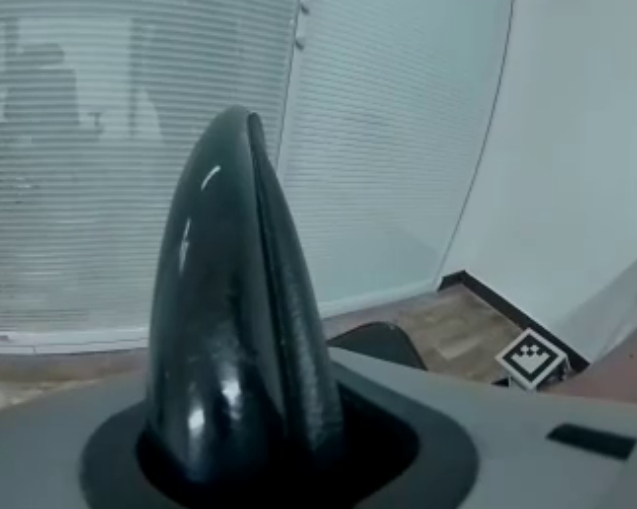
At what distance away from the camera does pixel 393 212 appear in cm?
132.3

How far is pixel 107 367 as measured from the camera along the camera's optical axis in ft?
2.988

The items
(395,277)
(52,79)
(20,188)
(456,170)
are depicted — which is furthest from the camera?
(395,277)

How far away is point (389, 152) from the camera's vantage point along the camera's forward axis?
44.92 inches

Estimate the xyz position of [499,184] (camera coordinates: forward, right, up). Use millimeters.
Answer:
(1510, 996, 351)

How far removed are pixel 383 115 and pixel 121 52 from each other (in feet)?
2.934

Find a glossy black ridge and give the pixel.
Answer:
(235, 292)

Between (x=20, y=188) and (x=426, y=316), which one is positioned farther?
(x=426, y=316)

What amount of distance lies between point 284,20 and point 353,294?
1202 mm

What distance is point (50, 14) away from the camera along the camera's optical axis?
1.305 feet

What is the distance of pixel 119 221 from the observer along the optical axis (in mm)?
774

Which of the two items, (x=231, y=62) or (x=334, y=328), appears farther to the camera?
(x=334, y=328)

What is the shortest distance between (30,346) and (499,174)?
2.283 metres

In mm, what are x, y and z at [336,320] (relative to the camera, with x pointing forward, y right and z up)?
(1451, 88, -318)

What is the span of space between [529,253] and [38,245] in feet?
7.190

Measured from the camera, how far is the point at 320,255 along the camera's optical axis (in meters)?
1.244

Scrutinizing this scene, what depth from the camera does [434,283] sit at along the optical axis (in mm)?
1814

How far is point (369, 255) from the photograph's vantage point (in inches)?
54.69
